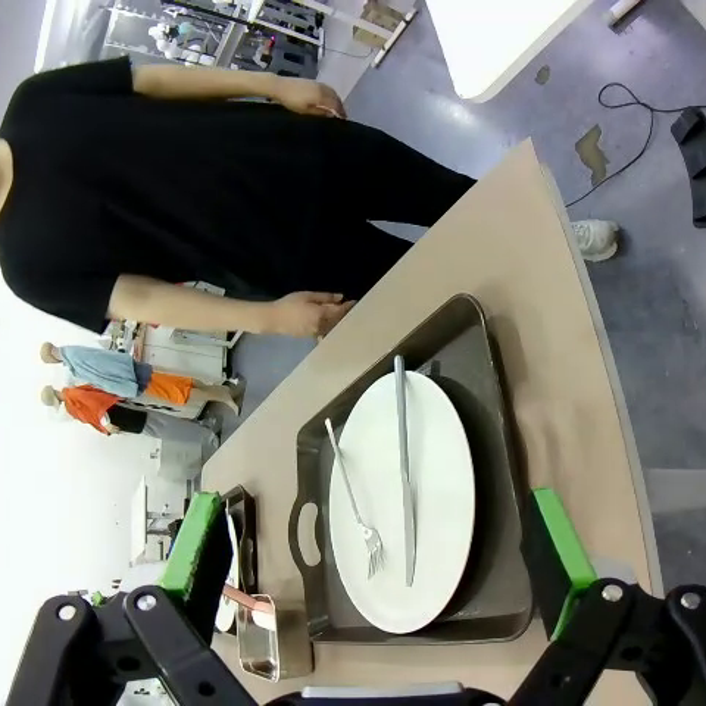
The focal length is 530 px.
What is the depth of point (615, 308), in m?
1.346
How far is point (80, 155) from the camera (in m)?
0.675
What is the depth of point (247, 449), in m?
1.004
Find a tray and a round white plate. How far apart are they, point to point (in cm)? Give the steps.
Tray: at (450, 346), depth ≈ 50.5 cm
Round white plate: at (397, 609), depth ≈ 48.4 cm
Difference across the image ≈ 26.2 cm
Depth difference = 50.5 − 48.4 = 2.1 cm
Distance = √(difference across the image² + depth difference²) = √(26.2² + 2.1²) = 26.3 cm
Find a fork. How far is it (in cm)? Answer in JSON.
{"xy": [372, 537], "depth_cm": 55.0}
